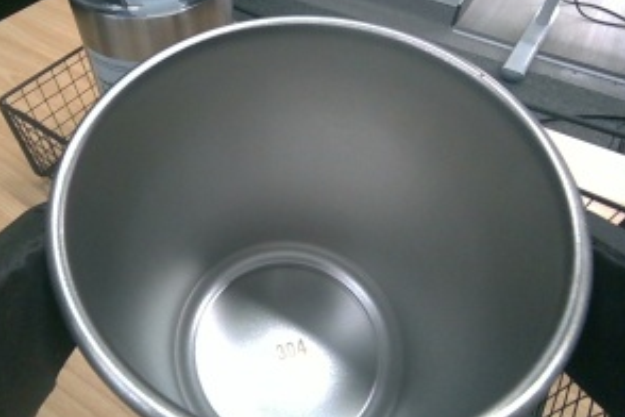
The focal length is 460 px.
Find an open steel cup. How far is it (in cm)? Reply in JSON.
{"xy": [319, 241], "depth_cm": 12.2}
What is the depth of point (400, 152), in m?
0.10
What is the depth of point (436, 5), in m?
1.66
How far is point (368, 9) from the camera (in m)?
1.75
